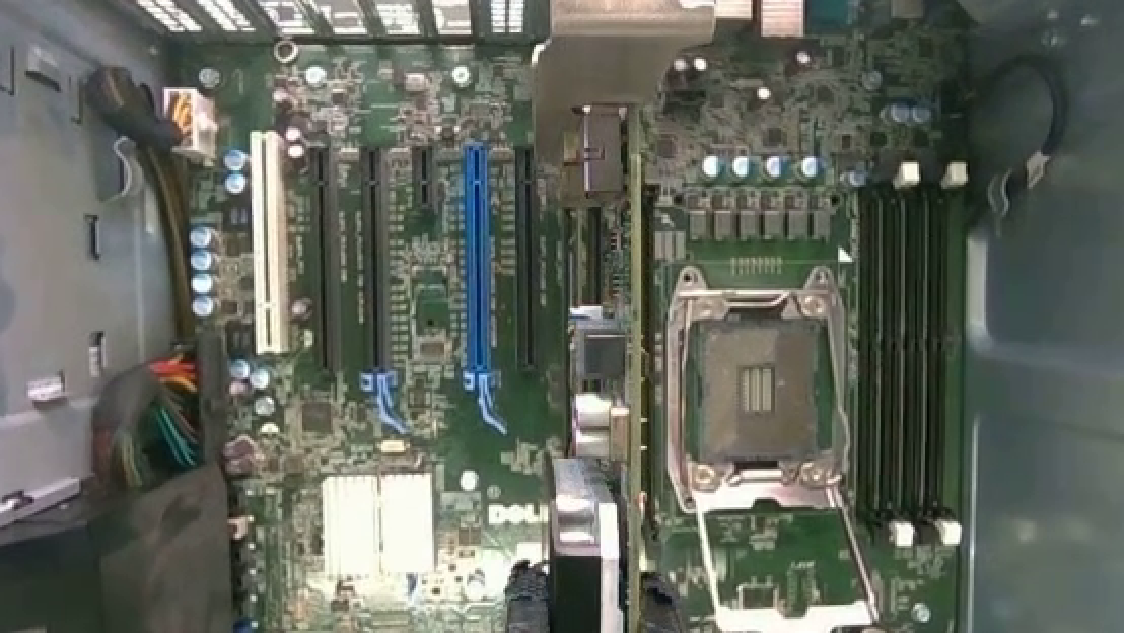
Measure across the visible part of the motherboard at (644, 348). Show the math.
Physical size ≈ 30.2 cm
Opposite edges: (230, 355), (956, 344)
Apparent size = √((956 - 230)² + (355 - 344)²) = 726 px
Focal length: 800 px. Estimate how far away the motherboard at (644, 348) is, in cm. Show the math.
Distance = focal length × physical size / apparent size = 800 × 30.2 / 726 = 33.3 cm
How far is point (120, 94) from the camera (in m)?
0.256
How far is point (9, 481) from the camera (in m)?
0.213
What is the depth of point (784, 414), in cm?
33.6
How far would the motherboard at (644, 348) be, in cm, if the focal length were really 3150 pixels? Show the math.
Distance = focal length × physical size / apparent size = 3150 × 30.2 / 726 = 131.0 cm
